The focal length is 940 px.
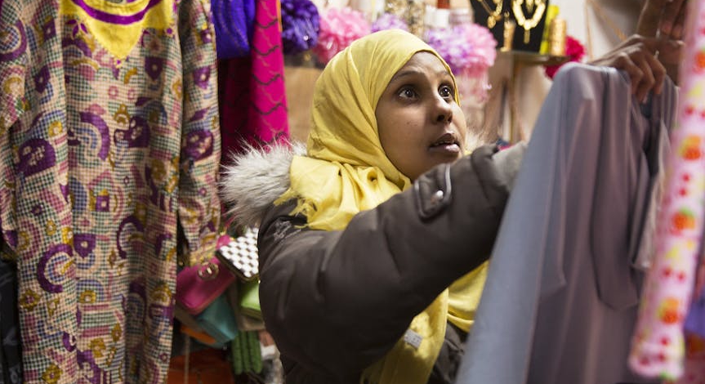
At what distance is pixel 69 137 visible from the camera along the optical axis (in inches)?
98.3

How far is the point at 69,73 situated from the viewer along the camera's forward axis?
2.49 meters

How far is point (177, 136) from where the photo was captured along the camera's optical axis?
8.46 ft

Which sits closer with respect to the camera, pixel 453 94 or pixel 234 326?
pixel 453 94

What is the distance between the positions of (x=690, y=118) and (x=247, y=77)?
2151 millimetres

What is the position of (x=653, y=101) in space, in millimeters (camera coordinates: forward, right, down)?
(1009, 331, -100)

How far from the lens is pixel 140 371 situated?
8.71 ft

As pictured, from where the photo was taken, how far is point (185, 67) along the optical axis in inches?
104

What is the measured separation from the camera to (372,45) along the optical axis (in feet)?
5.33

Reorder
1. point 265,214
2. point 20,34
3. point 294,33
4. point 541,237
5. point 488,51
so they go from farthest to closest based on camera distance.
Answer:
point 488,51
point 294,33
point 20,34
point 265,214
point 541,237

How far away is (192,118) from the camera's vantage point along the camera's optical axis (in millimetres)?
2610

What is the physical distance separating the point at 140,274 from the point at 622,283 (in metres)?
1.90

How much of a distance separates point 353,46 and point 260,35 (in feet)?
3.66

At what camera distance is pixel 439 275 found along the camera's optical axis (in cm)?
101

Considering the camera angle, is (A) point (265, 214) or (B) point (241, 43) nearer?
(A) point (265, 214)

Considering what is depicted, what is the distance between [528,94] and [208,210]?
6.01ft

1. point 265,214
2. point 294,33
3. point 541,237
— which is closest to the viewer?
point 541,237

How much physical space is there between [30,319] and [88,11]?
2.64 ft

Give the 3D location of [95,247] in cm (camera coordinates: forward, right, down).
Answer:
(252, -67, 15)

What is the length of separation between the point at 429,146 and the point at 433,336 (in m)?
0.36

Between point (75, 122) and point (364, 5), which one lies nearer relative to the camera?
point (75, 122)

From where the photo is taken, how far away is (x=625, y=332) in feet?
3.25

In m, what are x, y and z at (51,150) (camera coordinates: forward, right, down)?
(2.40, -0.75, -0.10)
